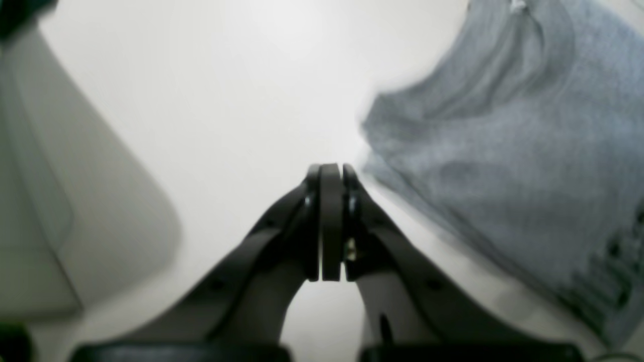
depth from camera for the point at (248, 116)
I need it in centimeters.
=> Approx. 29.7cm
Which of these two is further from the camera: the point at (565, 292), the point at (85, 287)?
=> The point at (85, 287)
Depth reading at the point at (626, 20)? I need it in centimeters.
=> Approx. 18.9cm
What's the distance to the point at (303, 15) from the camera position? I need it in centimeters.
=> Approx. 28.9cm
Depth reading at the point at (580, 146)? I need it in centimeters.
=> Approx. 18.7cm
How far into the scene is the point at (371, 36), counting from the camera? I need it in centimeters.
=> Approx. 26.0cm
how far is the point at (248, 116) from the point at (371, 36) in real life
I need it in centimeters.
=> Approx. 14.9cm
